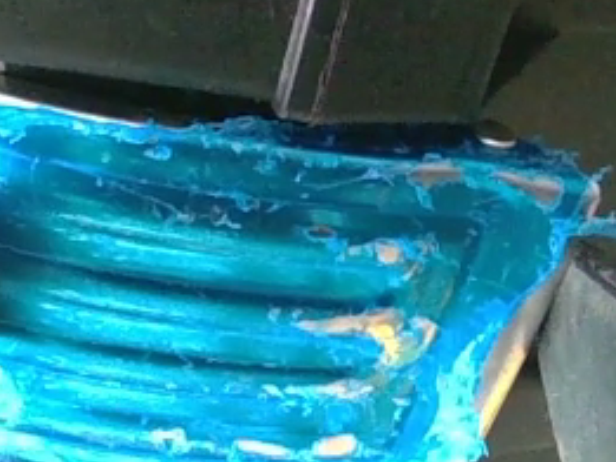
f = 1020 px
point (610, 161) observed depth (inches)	7.1
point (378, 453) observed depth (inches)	6.0
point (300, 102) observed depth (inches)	4.7
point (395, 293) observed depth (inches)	5.4
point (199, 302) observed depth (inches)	5.3
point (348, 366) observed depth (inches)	5.7
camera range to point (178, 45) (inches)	4.5
